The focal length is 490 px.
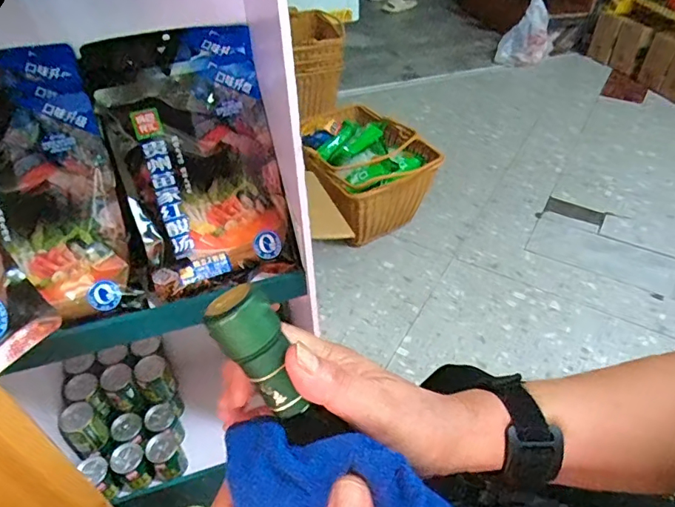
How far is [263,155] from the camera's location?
1.995 ft

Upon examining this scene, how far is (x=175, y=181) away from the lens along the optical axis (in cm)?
58.4

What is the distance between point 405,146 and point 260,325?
1.376m

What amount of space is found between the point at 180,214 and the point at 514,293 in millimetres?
1070

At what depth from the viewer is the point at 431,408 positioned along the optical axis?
25.2 cm

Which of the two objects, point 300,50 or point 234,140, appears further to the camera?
point 300,50

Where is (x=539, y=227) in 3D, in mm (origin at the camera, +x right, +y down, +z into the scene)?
(657, -85, 1594)

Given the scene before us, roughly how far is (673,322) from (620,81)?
1519 millimetres

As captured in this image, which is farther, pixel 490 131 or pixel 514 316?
pixel 490 131

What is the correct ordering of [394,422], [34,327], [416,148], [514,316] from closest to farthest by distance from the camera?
[394,422] < [34,327] < [514,316] < [416,148]

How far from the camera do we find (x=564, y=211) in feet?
5.482

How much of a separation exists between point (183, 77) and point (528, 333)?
1.056 metres

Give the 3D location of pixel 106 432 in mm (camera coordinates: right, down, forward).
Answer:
(-366, 283, 778)

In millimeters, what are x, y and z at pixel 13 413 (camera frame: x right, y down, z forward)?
(-268, 133, 407)

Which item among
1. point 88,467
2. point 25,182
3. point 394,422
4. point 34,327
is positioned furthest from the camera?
point 88,467

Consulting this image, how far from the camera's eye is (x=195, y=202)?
583 millimetres

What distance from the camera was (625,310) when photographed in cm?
132.2

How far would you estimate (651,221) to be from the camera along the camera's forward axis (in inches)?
62.64

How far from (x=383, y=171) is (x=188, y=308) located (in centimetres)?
94.3

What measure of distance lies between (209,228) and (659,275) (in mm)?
1350

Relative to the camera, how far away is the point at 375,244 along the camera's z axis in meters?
1.547

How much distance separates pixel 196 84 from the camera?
0.588 m

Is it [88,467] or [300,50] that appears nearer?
[88,467]
